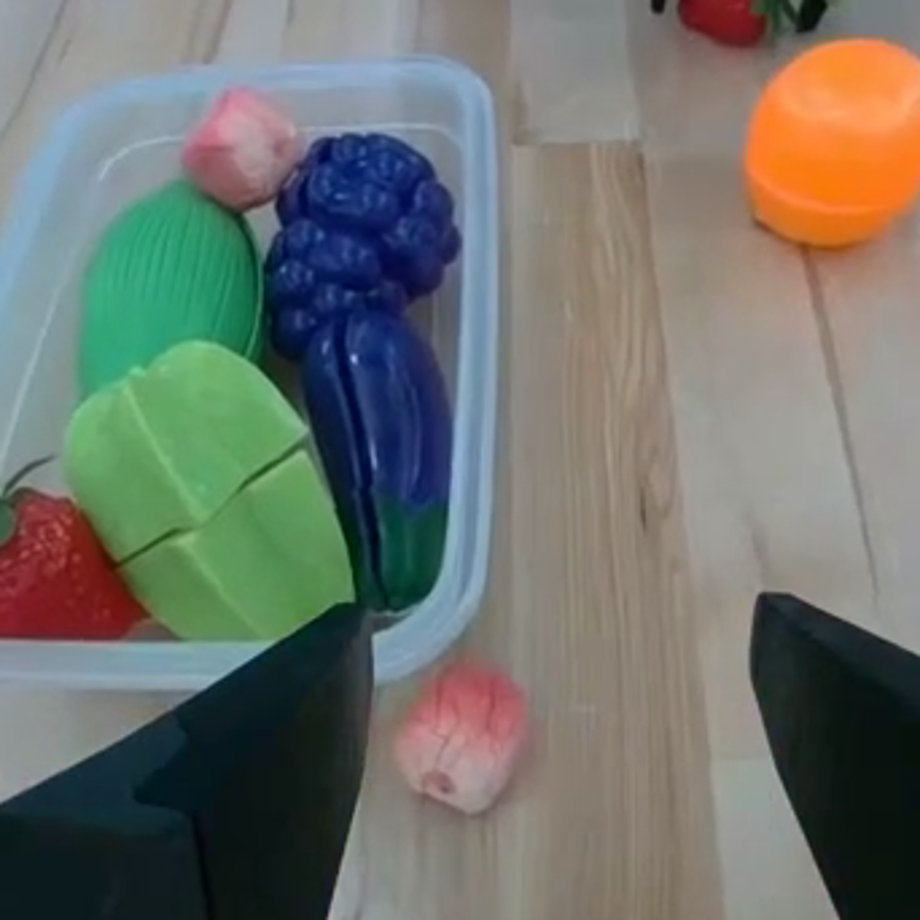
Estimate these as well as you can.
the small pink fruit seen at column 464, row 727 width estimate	24 millimetres
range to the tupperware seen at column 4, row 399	196 millimetres
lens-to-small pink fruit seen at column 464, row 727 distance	178 millimetres
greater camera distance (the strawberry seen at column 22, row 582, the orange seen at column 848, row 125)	the orange
